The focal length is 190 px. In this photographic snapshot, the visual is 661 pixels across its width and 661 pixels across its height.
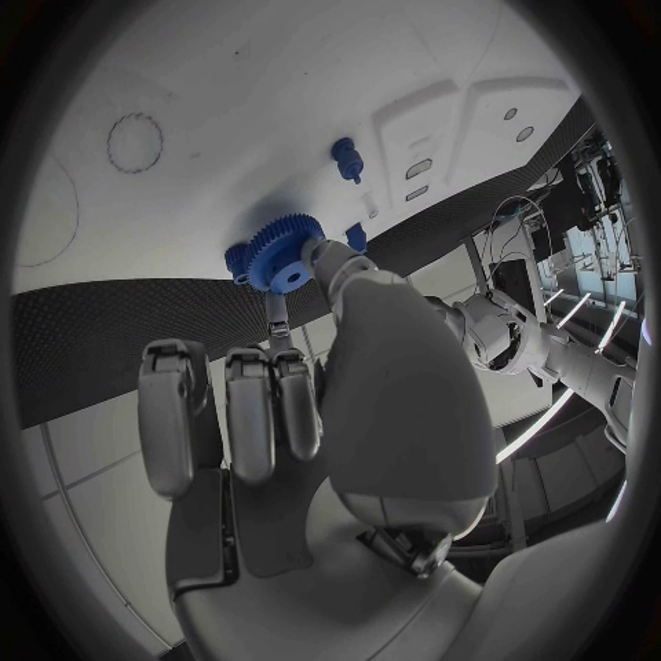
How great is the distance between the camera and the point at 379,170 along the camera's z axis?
11.8 cm

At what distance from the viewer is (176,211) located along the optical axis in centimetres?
7.5

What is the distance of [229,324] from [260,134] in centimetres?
34.1

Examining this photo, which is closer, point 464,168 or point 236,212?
point 236,212

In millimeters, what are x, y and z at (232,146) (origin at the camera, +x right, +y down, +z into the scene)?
(-42, -67, 63)

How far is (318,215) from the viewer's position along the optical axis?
151 millimetres

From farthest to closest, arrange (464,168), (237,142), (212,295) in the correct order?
(212,295) → (464,168) → (237,142)

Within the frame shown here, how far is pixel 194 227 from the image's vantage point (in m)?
0.09

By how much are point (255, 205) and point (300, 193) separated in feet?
0.11

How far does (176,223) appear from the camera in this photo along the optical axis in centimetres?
8.2

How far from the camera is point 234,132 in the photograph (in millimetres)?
58

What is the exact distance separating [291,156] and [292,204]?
0.131 feet

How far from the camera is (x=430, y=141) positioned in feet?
0.31

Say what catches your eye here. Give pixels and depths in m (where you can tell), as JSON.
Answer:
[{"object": "board", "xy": [208, 124]}, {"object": "blue peg", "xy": [346, 157], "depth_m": 0.089}]

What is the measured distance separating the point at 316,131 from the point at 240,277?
3.93 inches

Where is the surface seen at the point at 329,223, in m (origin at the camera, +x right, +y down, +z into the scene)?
(0.005, -0.083, 0.171)

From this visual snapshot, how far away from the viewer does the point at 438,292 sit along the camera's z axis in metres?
1.22
